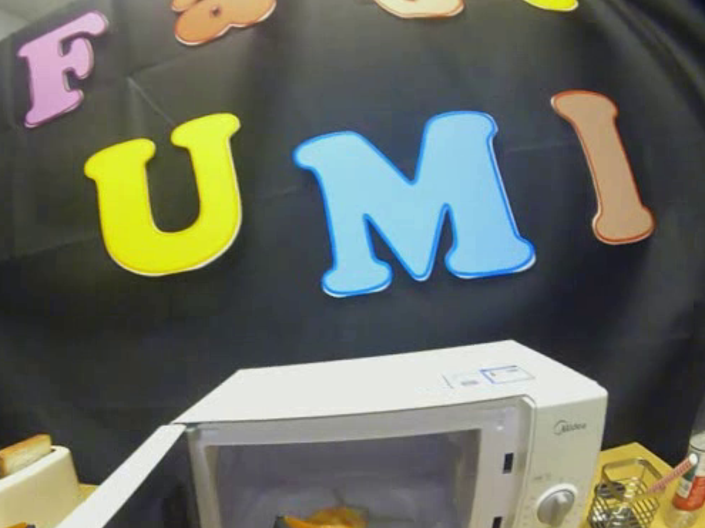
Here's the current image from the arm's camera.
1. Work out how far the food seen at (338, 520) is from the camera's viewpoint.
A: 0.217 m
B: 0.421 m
B
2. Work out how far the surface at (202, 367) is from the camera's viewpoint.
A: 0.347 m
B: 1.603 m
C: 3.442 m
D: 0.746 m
D
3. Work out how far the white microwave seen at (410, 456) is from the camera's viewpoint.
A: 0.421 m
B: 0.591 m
B
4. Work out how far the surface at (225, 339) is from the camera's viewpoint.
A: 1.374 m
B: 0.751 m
B
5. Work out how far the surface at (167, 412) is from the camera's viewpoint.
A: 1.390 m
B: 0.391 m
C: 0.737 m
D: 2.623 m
C
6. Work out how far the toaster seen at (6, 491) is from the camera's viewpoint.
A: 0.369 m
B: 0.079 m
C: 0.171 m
A
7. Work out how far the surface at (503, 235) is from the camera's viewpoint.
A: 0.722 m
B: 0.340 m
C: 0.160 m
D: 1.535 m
A
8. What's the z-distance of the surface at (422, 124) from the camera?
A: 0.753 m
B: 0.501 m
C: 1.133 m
A
